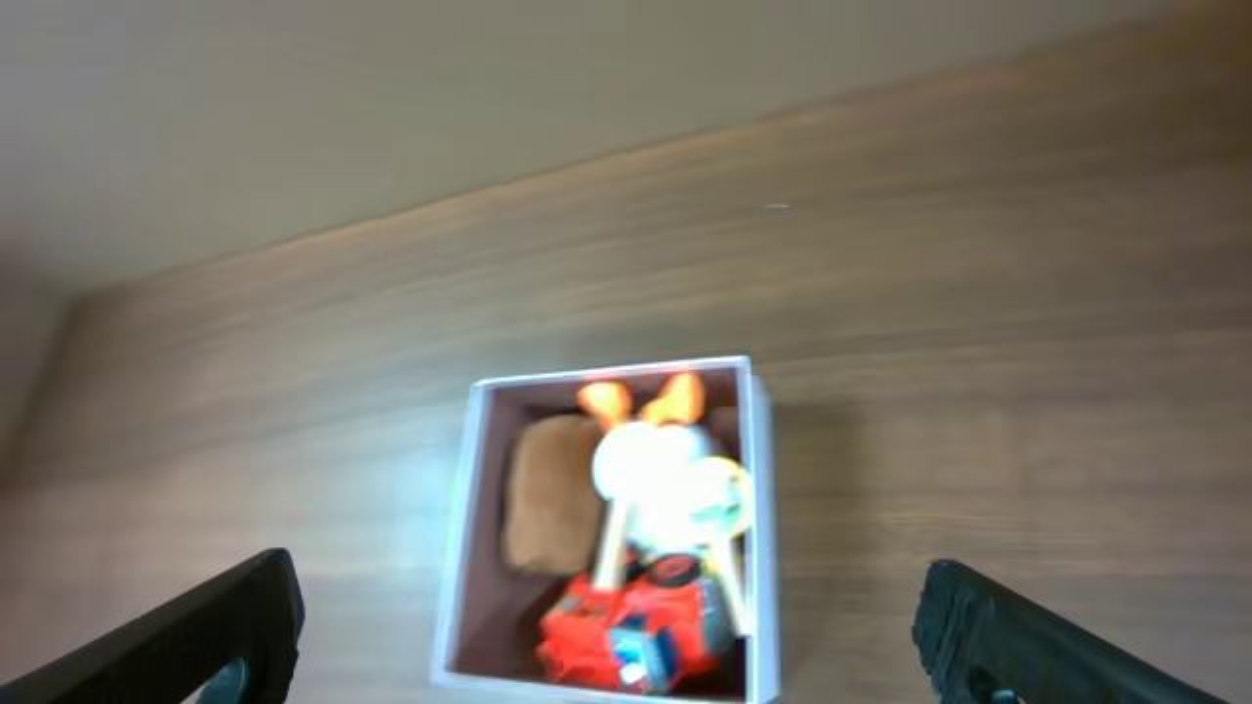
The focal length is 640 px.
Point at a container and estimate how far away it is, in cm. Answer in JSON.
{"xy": [497, 599], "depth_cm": 42.9}
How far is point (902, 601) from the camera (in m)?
0.38
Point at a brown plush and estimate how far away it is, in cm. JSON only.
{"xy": [554, 505], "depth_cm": 39.9}
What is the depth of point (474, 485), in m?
0.42
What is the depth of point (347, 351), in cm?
64.0
